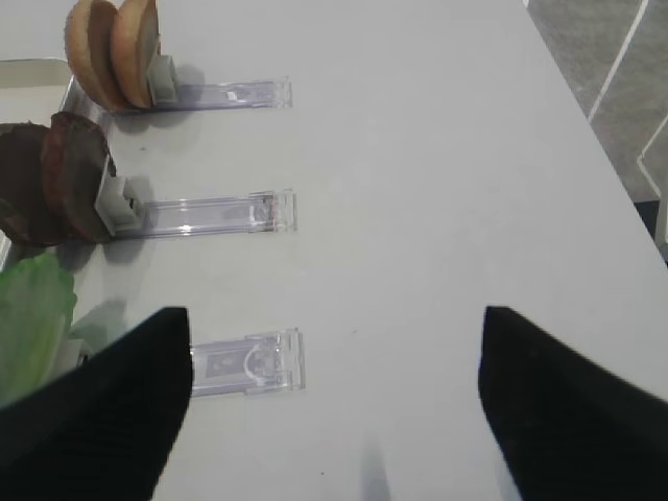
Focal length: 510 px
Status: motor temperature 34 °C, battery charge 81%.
### Which object, the patties at (57, 182) or the surface at (344, 239), has more distance to the camera?
The surface at (344, 239).

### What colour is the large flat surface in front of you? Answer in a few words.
White or pale grey

### Which is farther out, the surface at (120, 317) or the lettuce at (31, 313)?
The surface at (120, 317).

### I want to know how far the surface at (328, 279) is from the camera.
~0.371m.

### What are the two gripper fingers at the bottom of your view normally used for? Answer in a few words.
Grasping and holding objects

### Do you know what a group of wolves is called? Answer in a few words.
A pack

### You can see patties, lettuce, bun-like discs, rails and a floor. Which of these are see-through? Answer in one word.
Rails

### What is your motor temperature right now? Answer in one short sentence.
My motor temperature is 34 °C.

